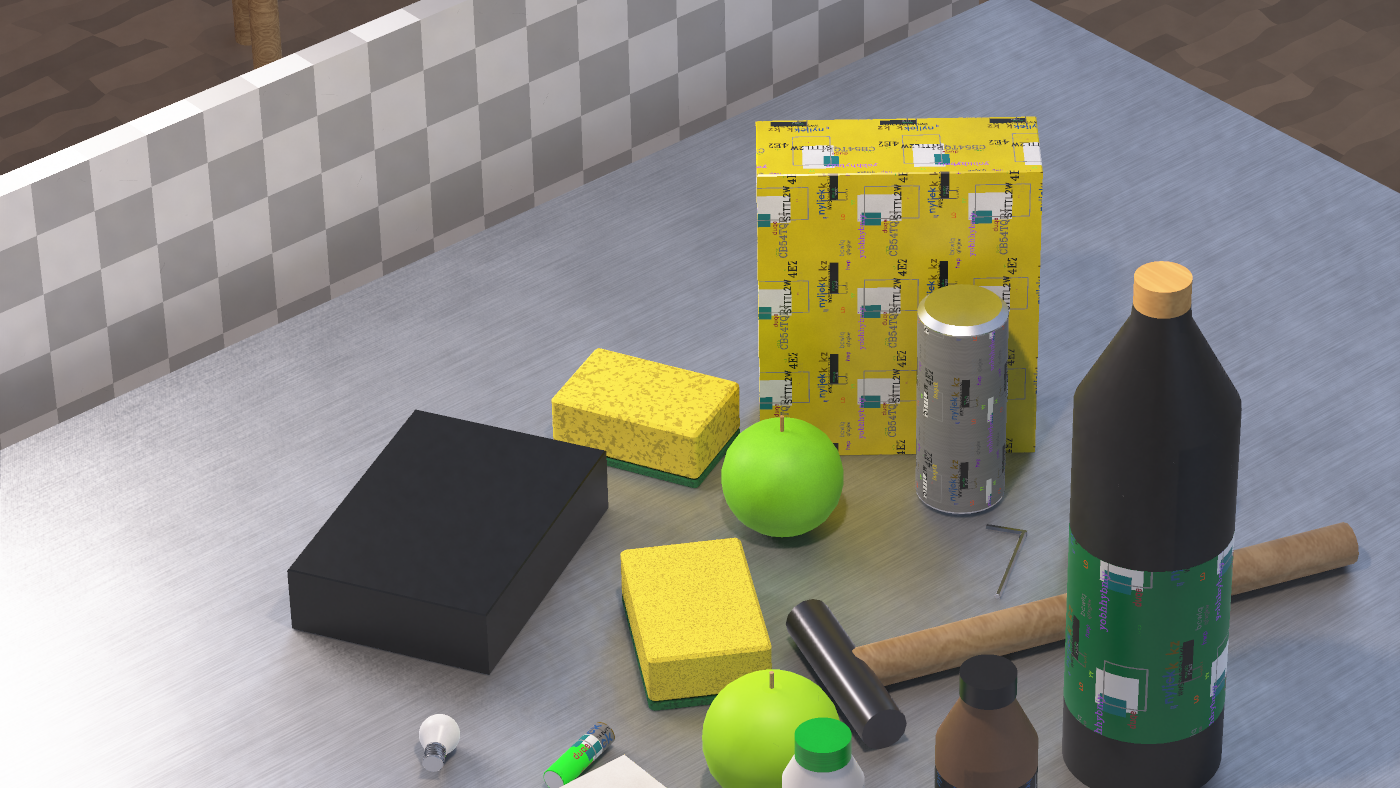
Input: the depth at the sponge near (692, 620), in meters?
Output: 2.59
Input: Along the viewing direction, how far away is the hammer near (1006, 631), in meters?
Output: 2.60
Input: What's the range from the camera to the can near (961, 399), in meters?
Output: 2.68
